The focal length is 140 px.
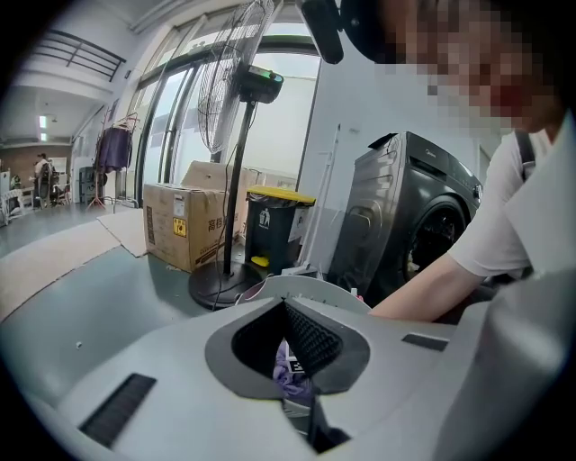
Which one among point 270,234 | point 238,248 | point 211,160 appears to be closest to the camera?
point 270,234

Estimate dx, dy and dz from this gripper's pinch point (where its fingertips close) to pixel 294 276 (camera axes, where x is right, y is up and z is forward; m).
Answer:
(0.019, -0.079, 0.281)

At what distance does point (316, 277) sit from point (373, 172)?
2.231ft

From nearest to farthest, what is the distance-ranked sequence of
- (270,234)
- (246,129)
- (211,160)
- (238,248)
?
(246,129) → (270,234) → (238,248) → (211,160)

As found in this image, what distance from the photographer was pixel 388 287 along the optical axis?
16.67 inches

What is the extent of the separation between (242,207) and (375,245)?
1067 mm

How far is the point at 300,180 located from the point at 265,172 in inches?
19.75

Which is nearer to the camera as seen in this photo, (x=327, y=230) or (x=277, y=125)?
(x=327, y=230)

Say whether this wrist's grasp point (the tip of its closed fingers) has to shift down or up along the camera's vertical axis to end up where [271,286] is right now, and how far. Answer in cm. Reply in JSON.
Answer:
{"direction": "down", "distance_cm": 10.0}

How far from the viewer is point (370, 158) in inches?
22.05

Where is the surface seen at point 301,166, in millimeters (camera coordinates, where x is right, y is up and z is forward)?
(133, 577, 1111)

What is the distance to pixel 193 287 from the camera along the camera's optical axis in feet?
1.904

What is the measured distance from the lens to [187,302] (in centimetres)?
51.5

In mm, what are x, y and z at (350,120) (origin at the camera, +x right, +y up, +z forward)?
(544, 943, 887)

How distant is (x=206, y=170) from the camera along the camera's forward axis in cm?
93.6

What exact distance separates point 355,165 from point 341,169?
258mm

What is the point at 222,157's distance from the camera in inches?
51.83

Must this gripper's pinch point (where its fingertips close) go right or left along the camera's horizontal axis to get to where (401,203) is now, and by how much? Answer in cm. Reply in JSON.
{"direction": "right", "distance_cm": 36.2}

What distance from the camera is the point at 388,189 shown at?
407mm

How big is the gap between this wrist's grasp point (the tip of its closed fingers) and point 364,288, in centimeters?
48.3

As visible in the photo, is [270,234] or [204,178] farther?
[204,178]

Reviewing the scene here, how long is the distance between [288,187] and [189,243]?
3.305 feet

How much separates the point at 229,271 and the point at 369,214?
0.747 m

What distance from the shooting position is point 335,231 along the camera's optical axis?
2.994 feet

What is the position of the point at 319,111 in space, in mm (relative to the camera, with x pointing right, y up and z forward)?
(283, 1005, 890)

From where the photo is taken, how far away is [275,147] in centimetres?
128.6
